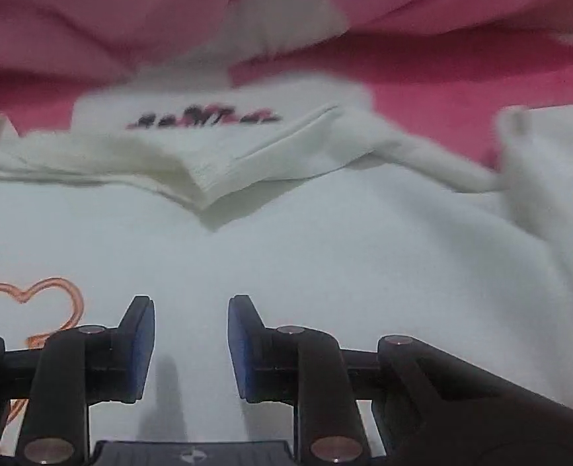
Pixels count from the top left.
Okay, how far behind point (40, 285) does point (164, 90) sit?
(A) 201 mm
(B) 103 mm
B

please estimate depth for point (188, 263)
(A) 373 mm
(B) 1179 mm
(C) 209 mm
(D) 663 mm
C

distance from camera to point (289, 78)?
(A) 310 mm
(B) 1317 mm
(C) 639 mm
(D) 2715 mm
A

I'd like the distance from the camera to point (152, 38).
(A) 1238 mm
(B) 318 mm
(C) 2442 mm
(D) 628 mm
B

